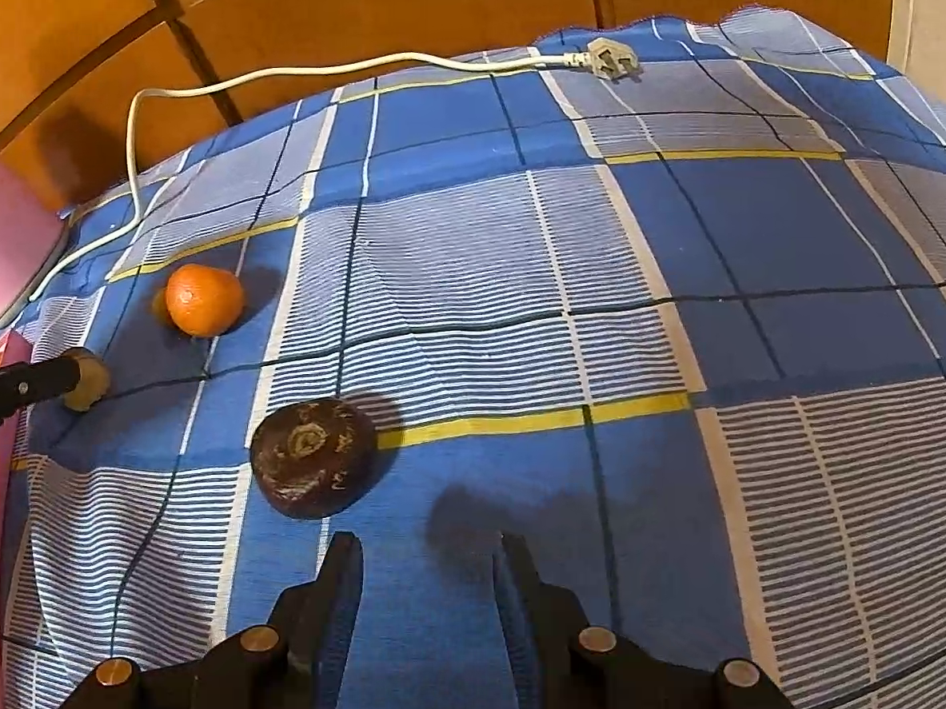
Does the dark round fruit stretch wider than 6.7 centimeters? True or false?
False
